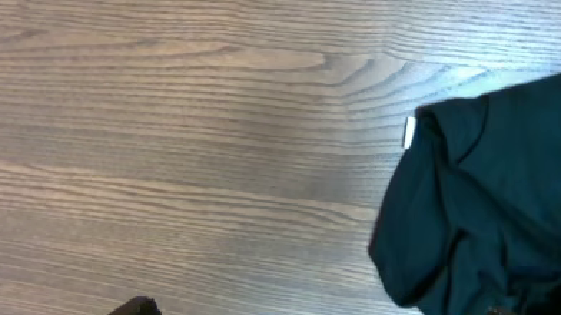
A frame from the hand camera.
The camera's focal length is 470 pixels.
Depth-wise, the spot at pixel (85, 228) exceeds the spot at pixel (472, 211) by 81 mm.
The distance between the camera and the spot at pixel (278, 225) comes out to 400 mm.
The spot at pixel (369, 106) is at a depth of 379 mm.
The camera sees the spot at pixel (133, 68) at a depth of 417 mm.
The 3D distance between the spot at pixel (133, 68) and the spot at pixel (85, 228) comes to 151 mm.
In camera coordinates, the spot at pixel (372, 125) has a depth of 380 mm.
